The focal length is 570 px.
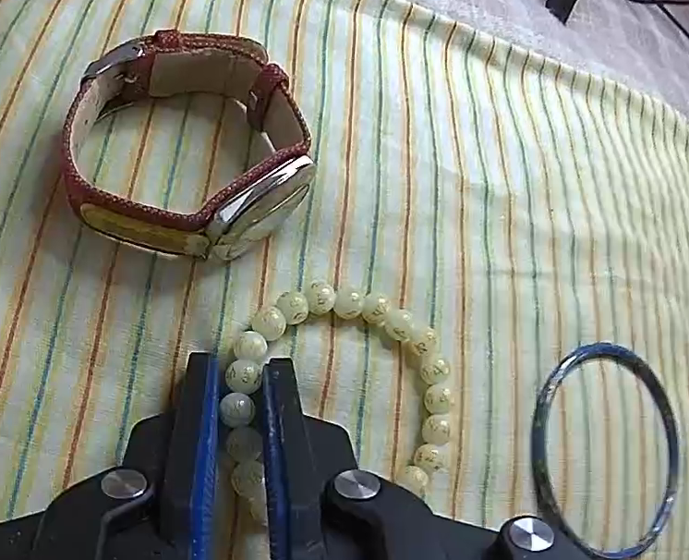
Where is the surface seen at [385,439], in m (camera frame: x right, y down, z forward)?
(0.011, 0.037, 0.131)

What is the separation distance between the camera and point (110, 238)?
0.119 metres

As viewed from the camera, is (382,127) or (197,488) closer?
(197,488)

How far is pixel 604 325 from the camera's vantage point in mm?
177

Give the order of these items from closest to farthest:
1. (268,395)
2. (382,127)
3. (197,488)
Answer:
(197,488), (268,395), (382,127)

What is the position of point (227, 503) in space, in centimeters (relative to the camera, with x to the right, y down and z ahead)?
(-2.3, 4.7, 11.1)

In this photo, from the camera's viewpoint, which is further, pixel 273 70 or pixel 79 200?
pixel 273 70

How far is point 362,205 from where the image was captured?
15.2 centimetres

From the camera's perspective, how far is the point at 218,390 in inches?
4.35

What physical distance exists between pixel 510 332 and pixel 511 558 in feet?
0.307

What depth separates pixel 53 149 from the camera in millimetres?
120

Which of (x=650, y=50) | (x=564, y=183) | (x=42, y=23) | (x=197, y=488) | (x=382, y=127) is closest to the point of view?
(x=197, y=488)

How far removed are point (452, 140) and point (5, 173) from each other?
0.429 ft

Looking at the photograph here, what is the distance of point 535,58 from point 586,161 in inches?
1.90

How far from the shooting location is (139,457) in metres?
0.087

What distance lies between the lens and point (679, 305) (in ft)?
0.664

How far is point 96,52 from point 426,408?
0.127 metres

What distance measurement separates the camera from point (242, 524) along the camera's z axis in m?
0.110

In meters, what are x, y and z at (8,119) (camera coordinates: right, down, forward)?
(-0.080, -0.038, 0.116)

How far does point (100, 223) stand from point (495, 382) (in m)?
0.108

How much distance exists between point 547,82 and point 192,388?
0.623 feet

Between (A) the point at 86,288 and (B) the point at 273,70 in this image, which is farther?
(B) the point at 273,70

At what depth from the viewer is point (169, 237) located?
0.379 ft
